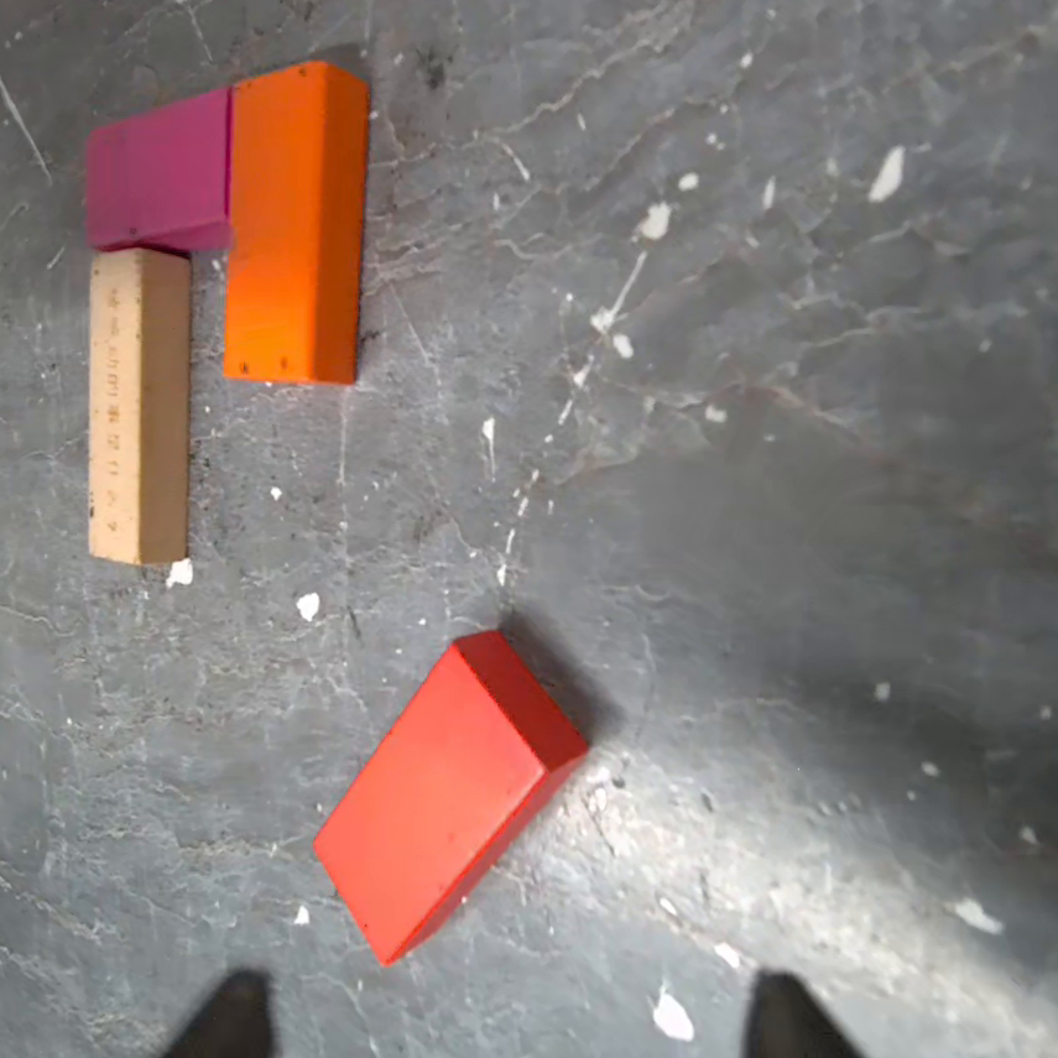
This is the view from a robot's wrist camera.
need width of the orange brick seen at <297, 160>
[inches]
1.2 in
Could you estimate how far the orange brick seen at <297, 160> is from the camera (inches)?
6.8 in
